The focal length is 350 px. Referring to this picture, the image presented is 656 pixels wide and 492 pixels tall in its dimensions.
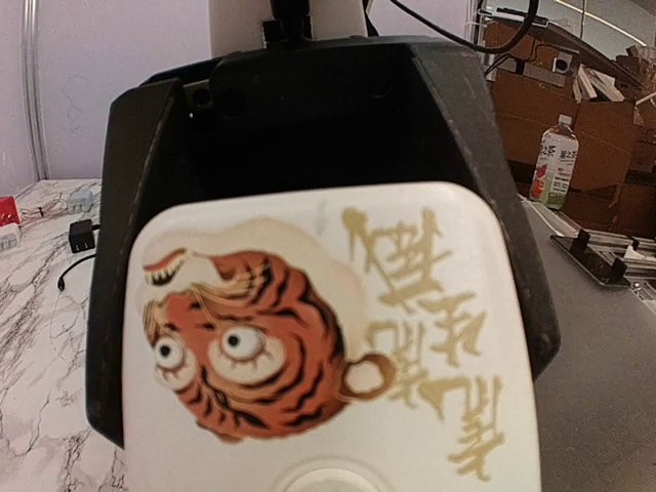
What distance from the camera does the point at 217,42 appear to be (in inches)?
3.60

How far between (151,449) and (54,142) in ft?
3.205

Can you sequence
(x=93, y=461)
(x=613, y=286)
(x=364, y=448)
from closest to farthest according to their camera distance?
(x=364, y=448), (x=93, y=461), (x=613, y=286)

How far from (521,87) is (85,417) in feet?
7.165

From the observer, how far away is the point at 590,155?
179.2cm

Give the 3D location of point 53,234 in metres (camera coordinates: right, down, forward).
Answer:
(-0.432, -0.029, 0.413)

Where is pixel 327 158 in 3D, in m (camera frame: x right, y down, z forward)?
(-0.002, -0.027, 0.098)

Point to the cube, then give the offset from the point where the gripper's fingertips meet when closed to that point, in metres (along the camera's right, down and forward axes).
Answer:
(328, 339), offset (-0.002, -0.043, -0.053)

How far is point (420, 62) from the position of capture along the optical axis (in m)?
0.068

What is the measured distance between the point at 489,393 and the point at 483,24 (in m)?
0.734

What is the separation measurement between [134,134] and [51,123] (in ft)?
3.051

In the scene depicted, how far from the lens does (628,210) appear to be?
1969 millimetres

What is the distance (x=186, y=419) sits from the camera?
0.112 ft

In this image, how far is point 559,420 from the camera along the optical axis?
8.36 inches

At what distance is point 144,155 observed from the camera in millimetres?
58

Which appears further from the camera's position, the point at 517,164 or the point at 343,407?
the point at 517,164

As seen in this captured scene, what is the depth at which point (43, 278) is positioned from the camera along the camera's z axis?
317 millimetres

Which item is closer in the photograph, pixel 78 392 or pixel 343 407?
pixel 343 407
